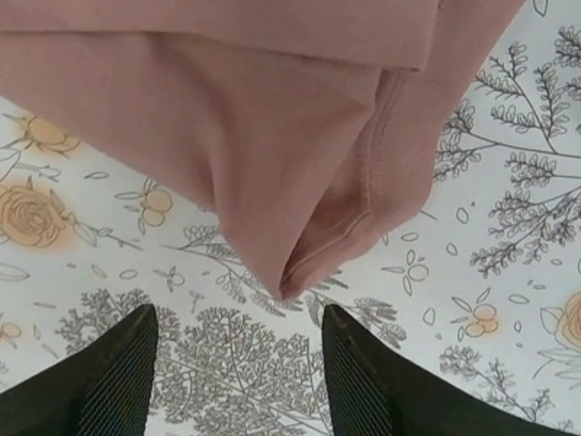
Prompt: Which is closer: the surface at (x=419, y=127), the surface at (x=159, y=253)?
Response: The surface at (x=419, y=127).

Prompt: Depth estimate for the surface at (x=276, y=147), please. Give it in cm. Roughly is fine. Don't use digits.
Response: Eighteen centimetres.

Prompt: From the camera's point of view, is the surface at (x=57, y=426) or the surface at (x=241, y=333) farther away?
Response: The surface at (x=241, y=333).

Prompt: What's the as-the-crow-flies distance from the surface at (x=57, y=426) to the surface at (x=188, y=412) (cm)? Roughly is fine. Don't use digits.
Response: Twenty-one centimetres.

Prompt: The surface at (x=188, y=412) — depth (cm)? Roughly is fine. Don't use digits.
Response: Twenty-seven centimetres.

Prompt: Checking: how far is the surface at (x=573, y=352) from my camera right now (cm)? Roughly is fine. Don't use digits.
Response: Twenty-six centimetres.

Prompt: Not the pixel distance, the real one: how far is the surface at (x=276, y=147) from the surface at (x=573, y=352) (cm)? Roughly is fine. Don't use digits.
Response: Seventeen centimetres.

